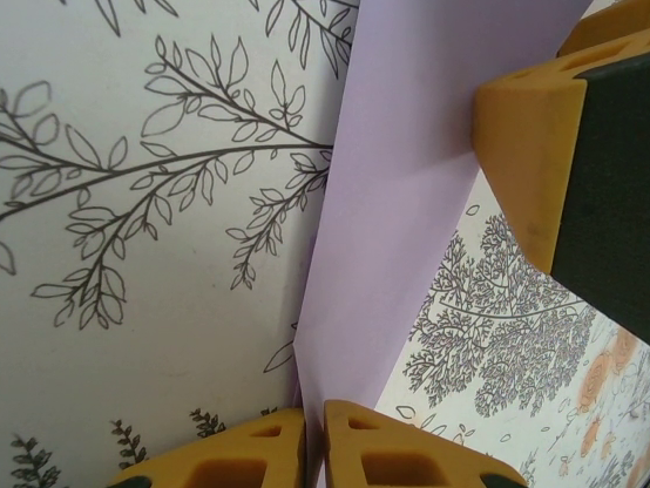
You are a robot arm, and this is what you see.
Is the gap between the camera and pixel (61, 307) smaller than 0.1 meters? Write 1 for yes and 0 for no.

1

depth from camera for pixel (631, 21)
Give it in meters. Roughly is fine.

The depth is 0.12 meters.

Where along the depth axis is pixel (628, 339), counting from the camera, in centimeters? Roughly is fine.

It's about 24 centimeters away.

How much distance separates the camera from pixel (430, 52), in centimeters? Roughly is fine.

Looks like 9 centimeters.

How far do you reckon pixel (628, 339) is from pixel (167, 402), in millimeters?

Somewhere around 249 millimeters.

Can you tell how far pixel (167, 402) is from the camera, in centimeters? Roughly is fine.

Its depth is about 7 centimeters.

